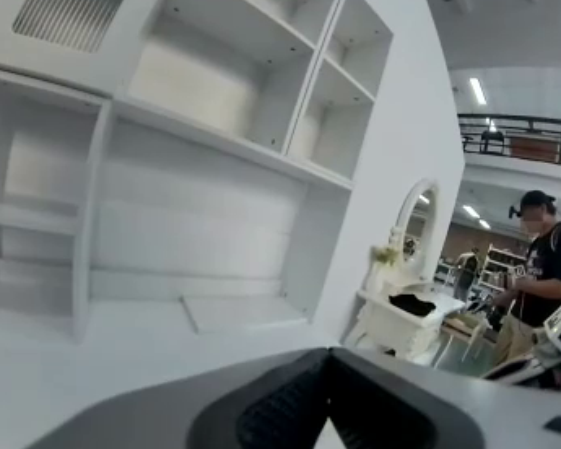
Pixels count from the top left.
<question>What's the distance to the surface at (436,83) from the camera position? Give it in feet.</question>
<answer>4.5 feet</answer>
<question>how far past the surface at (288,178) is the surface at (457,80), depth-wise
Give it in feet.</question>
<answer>10.5 feet</answer>
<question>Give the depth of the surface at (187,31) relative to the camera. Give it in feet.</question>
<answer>2.0 feet</answer>
